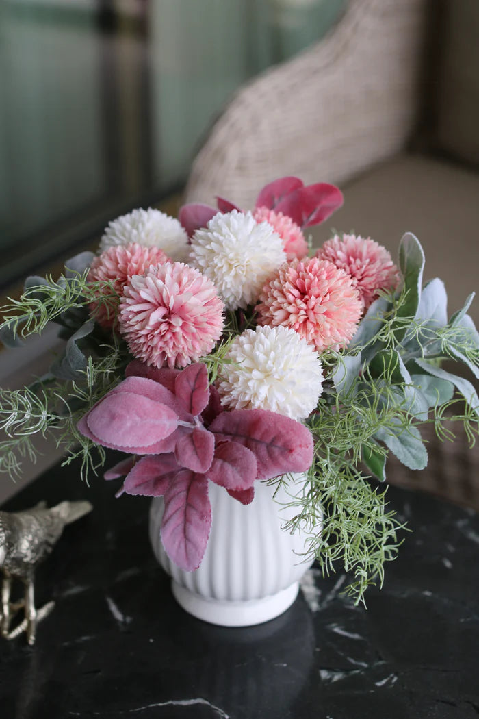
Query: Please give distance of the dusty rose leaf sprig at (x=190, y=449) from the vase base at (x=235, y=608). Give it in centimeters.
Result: 18.3 centimeters
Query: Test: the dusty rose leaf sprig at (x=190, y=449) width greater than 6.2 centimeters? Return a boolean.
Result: True
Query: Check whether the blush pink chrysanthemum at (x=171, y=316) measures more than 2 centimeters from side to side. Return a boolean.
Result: True
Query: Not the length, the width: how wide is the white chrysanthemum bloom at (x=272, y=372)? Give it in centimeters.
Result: 5.2 centimeters
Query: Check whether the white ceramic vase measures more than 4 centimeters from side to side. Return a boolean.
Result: True
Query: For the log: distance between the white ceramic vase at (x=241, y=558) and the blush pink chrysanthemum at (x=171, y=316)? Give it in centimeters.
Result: 17.4 centimeters
